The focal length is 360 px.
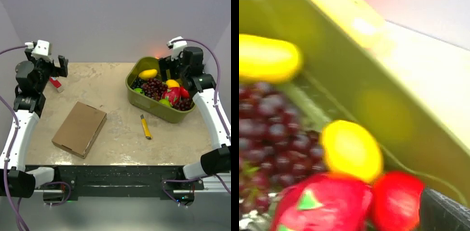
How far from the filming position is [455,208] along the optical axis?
4.73 inches

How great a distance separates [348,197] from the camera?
0.356m

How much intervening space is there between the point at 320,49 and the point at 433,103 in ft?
0.785

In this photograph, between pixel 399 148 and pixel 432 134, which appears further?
pixel 399 148

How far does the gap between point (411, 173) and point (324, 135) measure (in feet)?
0.378

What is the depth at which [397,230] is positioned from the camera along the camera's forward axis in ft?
1.276

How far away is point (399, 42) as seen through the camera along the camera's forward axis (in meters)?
0.585

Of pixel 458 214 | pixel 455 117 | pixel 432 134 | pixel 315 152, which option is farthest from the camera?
pixel 455 117

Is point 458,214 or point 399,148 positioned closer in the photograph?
point 458,214

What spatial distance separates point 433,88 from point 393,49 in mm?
88

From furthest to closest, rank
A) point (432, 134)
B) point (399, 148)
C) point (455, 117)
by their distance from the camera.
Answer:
point (455, 117), point (399, 148), point (432, 134)

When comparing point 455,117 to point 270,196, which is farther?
point 455,117

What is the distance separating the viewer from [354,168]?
1.321 ft

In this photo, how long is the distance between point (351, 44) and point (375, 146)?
127mm

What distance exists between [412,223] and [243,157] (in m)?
0.199

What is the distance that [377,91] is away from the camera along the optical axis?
0.386m

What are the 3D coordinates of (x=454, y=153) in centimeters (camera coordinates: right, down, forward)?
(9.9, 3.8, 36.5)

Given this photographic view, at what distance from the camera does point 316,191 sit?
0.349 m

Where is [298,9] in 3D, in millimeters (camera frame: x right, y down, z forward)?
(-58, -109, 375)

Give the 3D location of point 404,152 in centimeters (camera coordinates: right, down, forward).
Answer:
(5.8, 4.4, 42.4)

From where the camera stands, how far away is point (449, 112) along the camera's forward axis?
573 millimetres

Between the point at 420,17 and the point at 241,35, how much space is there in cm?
28.7

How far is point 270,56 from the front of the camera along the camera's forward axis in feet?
1.313
